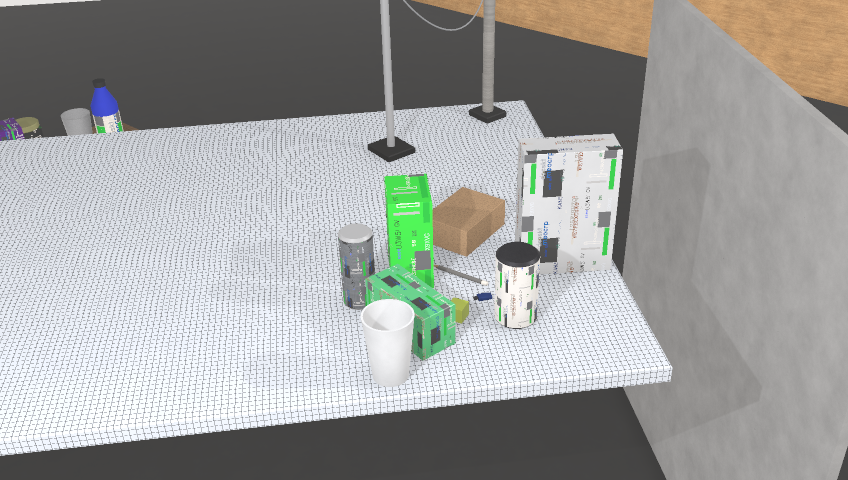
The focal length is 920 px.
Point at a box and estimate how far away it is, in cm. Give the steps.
Position in the image: (569, 200)
Opposite edges: (566, 272), (570, 136)
Span in pixels = sqrt((570 - 566)**2 + (272 - 136)**2) = 136 px
True span ~ 23.2 cm
Distance from the camera = focal length * true span / span in pixels = 920 * 23.2 / 136 = 156.9 cm
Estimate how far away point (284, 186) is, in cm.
179.4
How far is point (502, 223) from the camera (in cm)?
164.8
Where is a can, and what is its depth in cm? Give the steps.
Position in the image: (355, 263)
Opposite edges: (354, 223), (359, 309)
Span in pixels = sqrt((359 - 354)**2 + (309 - 223)**2) = 86 px
True span ~ 13.9 cm
Distance from the camera = focal length * true span / span in pixels = 920 * 13.9 / 86 = 148.7 cm
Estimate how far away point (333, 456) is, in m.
2.332
